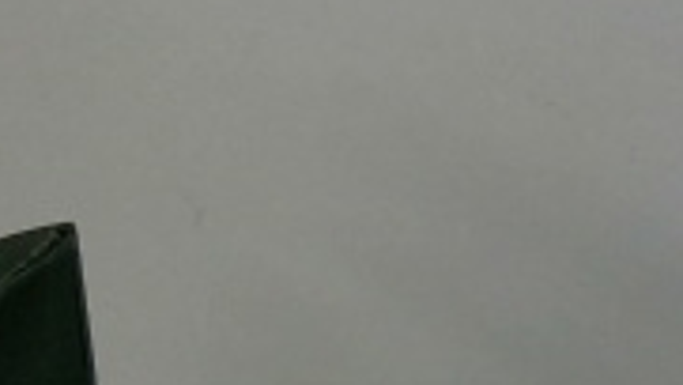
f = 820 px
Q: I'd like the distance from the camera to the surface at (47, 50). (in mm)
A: ~218 mm
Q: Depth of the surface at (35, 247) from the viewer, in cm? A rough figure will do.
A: ~8 cm
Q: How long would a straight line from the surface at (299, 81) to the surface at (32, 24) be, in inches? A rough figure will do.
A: ~3 in
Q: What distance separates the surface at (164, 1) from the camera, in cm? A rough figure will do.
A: ~23 cm
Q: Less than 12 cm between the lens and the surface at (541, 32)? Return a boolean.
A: False
